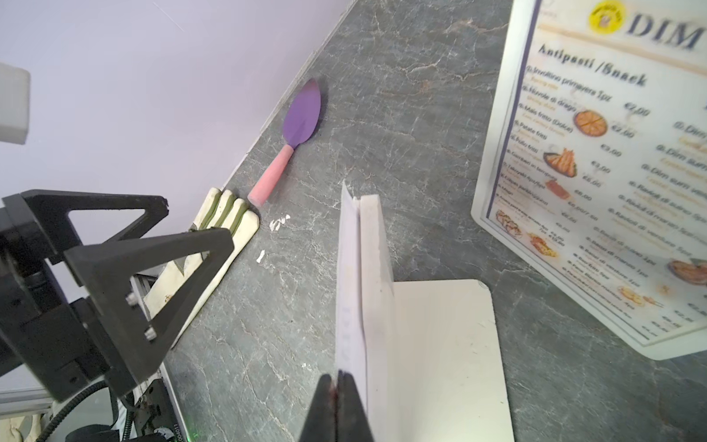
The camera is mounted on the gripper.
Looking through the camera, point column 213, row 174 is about 54 centimetres away.
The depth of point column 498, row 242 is 31 centimetres.
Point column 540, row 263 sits 27 centimetres from the camera.
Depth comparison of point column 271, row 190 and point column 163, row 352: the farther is point column 271, row 190.
